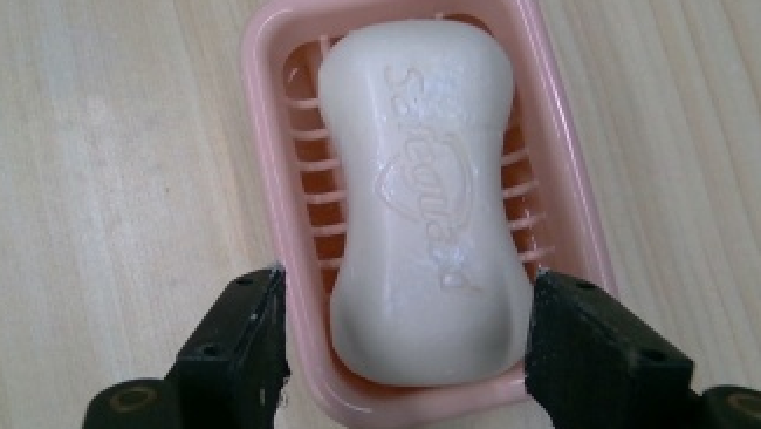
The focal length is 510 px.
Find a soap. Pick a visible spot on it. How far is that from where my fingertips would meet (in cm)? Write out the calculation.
Where the fingertips would meet: at (397, 306), depth: about 11.2 cm
Soap: at (429, 198), depth: about 11.7 cm
Forward = object depth - fingertip depth = 11.7 - 11.2 = 0.5 cm
Right of the fingertips: about 0.8 cm
Down from the fingertips: about -2.4 cm
Total distance = sqrt(forward^2 + right^2 + down^2) = sqrt(0.5^2 + 0.8^2 + (-2.4)^2) = 2.6 cm
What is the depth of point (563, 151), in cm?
13.7
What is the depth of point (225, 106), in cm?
16.8
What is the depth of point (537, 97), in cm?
13.9
